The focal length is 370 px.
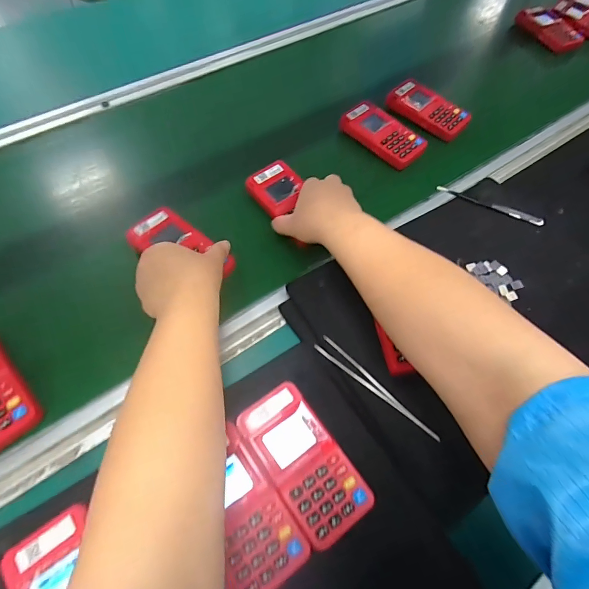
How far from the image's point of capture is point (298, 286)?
40.4cm

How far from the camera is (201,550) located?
19.7 centimetres

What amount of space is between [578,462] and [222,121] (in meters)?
1.230

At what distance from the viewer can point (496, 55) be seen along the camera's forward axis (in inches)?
30.34

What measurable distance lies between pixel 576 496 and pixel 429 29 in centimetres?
229.3

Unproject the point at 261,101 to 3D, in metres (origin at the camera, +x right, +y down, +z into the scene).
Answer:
(-0.102, -0.599, 1.146)

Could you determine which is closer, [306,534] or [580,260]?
[306,534]

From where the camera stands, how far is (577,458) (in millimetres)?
177

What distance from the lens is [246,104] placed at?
3.771 feet

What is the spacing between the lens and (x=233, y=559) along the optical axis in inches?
10.78

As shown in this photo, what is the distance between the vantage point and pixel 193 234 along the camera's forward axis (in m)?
0.439

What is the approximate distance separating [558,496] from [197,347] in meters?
0.226

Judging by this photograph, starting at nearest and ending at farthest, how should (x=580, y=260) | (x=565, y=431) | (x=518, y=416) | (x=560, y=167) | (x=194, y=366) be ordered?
(x=565, y=431)
(x=518, y=416)
(x=194, y=366)
(x=580, y=260)
(x=560, y=167)

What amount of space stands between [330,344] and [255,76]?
1025mm

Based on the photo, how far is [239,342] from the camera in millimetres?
387

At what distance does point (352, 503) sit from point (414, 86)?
573 mm

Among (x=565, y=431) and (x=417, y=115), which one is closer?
(x=565, y=431)

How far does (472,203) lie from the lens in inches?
17.89

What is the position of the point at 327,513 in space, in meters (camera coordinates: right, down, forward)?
(0.026, 0.173, 0.291)

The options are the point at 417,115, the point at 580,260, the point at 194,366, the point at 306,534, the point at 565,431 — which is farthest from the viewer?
the point at 417,115

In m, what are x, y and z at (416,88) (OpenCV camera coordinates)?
(0.189, -0.319, 0.571)

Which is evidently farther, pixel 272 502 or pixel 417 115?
pixel 417 115

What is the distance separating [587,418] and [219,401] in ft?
0.728
